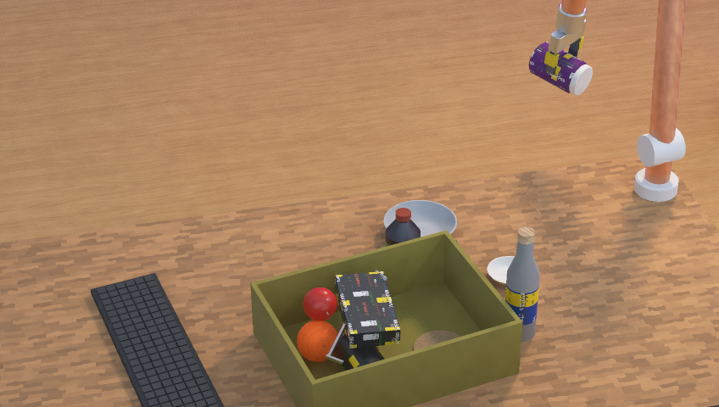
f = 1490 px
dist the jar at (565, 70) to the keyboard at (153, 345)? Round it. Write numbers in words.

Four feet.

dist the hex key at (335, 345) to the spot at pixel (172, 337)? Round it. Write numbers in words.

One foot.

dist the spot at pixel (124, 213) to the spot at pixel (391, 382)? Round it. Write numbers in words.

Seven feet.

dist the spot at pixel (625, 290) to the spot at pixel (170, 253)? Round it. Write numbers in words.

Three feet.

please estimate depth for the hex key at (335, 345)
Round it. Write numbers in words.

Nine feet.

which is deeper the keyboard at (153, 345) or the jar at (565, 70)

The jar.

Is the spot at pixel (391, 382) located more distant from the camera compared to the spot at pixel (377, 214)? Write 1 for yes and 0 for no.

0

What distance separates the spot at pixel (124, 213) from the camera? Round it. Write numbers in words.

Fifteen feet.

